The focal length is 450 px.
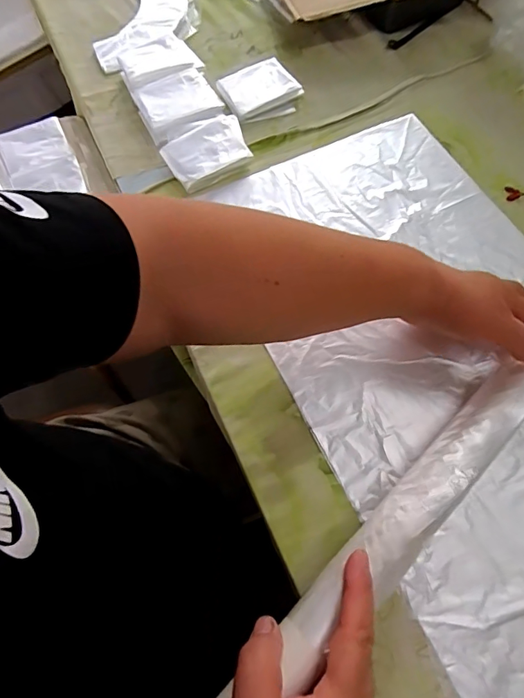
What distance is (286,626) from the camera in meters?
0.302

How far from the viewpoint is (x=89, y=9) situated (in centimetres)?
70.6

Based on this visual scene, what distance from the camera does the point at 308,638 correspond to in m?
0.292

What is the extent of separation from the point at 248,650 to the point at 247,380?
209 millimetres

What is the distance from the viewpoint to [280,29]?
0.640 meters

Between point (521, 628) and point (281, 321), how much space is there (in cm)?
28.7

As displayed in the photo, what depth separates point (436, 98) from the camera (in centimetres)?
56.2

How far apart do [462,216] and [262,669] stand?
45.5cm

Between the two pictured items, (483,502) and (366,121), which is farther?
(366,121)

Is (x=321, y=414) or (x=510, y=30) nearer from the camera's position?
(x=321, y=414)

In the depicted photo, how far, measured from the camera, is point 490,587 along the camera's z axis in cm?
34.2

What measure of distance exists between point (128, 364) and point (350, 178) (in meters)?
0.545

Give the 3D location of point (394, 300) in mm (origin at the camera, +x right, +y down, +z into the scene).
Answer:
(102, -37, 332)

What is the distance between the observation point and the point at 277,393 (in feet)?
1.357

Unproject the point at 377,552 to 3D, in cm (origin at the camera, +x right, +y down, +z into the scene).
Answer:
(8.2, 13.8, 31.0)

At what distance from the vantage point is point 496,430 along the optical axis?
34.5 centimetres

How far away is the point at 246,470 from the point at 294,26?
0.613 m

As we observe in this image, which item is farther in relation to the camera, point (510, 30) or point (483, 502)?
point (510, 30)

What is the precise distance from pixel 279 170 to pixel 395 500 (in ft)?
1.258

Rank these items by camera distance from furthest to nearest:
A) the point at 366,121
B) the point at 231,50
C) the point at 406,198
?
the point at 231,50
the point at 366,121
the point at 406,198

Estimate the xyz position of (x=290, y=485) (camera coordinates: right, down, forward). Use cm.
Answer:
(2.7, 11.2, 37.9)

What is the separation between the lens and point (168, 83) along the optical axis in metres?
0.557

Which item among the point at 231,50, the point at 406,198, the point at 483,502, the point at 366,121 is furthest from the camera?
the point at 231,50
